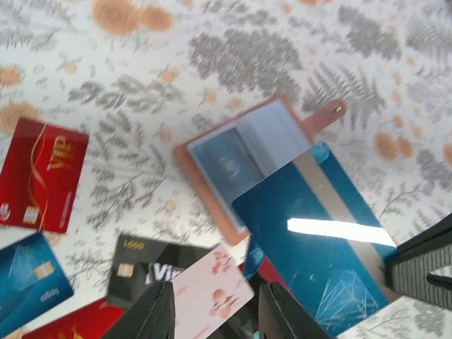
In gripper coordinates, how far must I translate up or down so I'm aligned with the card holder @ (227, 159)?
Down by 4.2 centimeters.
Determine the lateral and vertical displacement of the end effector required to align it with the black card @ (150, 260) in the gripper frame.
Left by 5.4 centimeters; down by 9.9 centimeters.
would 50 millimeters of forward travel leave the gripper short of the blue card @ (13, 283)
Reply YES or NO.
YES.
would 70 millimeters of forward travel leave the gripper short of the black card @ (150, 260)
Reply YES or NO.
YES.
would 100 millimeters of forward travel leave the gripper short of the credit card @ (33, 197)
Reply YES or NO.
YES.
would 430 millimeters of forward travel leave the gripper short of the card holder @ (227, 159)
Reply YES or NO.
NO.
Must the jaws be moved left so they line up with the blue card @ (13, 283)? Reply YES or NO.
YES.
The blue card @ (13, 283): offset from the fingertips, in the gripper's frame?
Left by 14.0 centimeters; down by 8.7 centimeters; forward by 9.9 centimeters.
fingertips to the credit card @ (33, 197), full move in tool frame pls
Left by 13.7 centimeters; down by 4.2 centimeters; forward by 14.2 centimeters.
